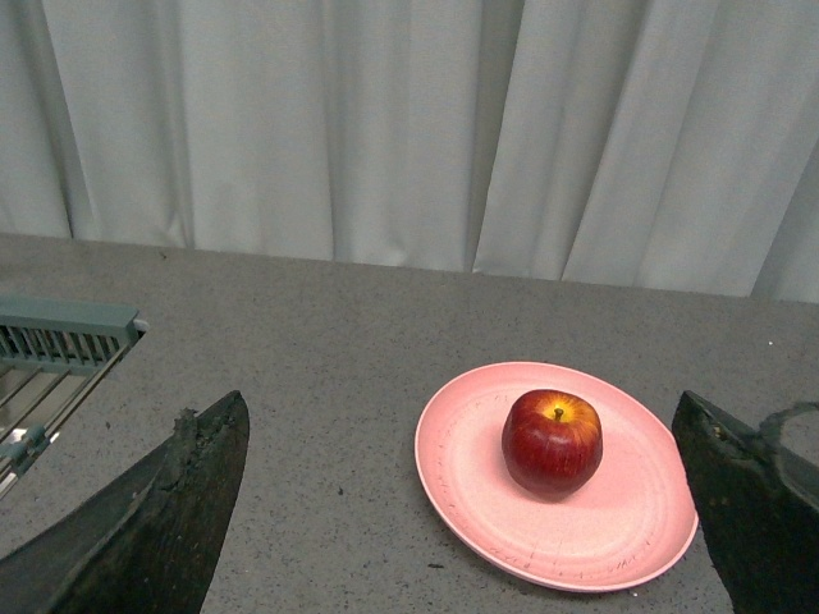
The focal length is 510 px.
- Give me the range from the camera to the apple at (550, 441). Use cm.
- 37.0 cm
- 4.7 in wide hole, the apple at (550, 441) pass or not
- yes
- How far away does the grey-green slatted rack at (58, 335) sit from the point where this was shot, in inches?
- 24.1 in
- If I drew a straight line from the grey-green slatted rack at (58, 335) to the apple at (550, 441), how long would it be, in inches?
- 23.0 in
